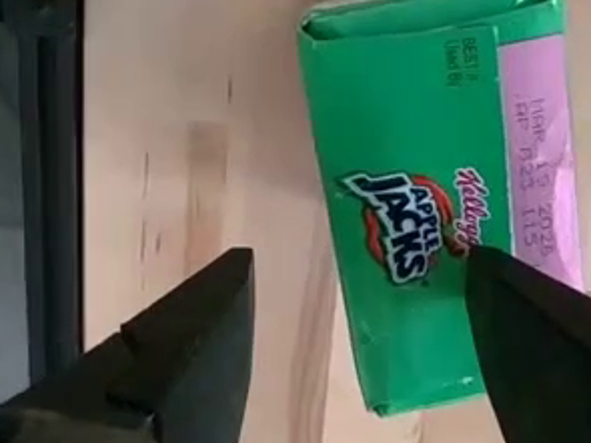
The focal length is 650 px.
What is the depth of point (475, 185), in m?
0.108
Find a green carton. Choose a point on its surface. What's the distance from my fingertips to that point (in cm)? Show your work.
Where the fingertips would meet: at (372, 273), depth ~ 10.9 cm
Green carton: at (431, 63), depth ~ 10.5 cm
Ahead = object depth - fingertip depth = 10.5 - 10.9 = -0.4 cm
Right of the fingertips ~ 0.9 cm
Down from the fingertips ~ -3.4 cm
Straight-line distance = sqrt(ahead**2 + right**2 + down**2) = sqrt((-0.4)**2 + 0.9**2 + (-3.4)**2) = 3.5 cm
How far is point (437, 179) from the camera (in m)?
0.107
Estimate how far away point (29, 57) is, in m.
0.217
